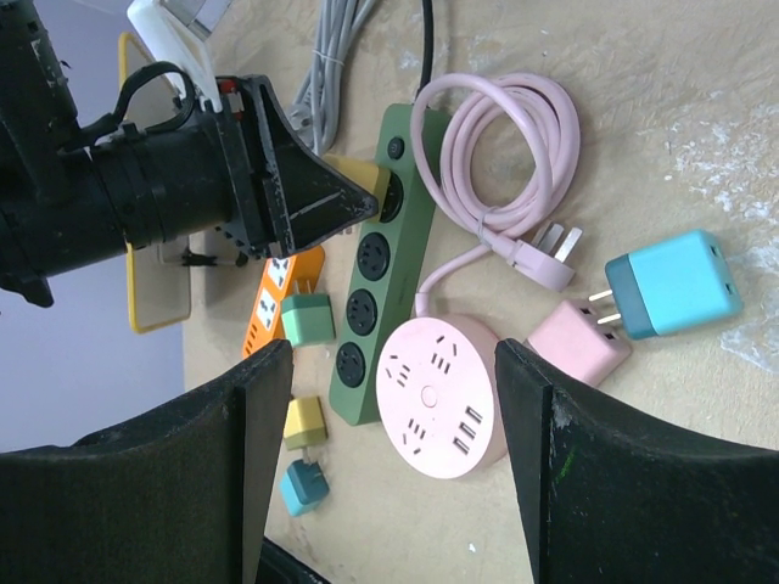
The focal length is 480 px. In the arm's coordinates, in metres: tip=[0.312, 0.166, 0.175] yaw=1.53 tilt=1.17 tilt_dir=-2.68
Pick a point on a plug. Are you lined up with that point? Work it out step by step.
Plug: pixel (672, 286)
Where the gripper would land if it went straight down: (599, 336)
Offset right in the picture ≈ 0.036 m
Offset up in the picture ≈ 0.023 m
Picture right, in the arm's axes = (cos(yaw), sin(yaw)) = (cos(1.53), sin(1.53)) = (0.041, 0.999)
Picture up, in the arm's axes = (-sin(yaw), cos(yaw)) = (-0.999, 0.041)
Move = offset right · picture right + offset up · picture up = 0.036 · (0.041, 0.999) + 0.023 · (-0.999, 0.041) = (-0.022, 0.037) m
Target = tip + move = (0.312, 0.166) + (-0.022, 0.037) = (0.290, 0.203) m
Length of the move = √((-0.022)² + 0.037²) = 0.043 m
Lined up (within 0.02 m)? 0.043 ≥ 0.02, so no
